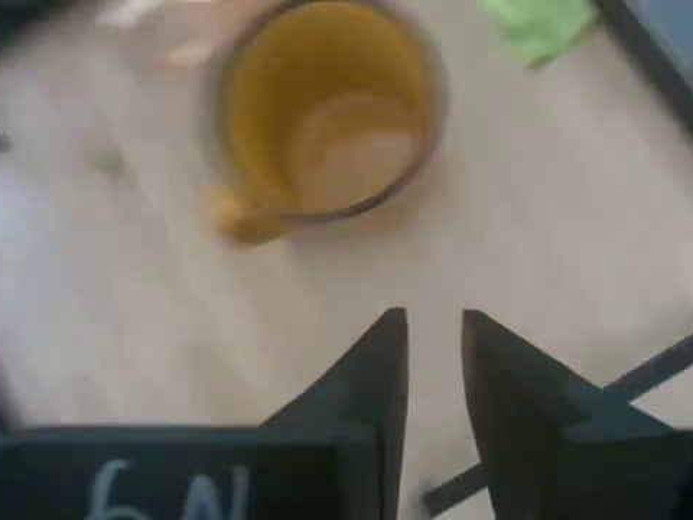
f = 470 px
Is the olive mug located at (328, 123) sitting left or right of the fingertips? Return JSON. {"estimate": "left"}
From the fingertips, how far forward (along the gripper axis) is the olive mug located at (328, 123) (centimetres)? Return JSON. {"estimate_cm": 21.5}
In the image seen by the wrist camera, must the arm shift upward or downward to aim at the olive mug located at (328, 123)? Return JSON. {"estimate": "up"}
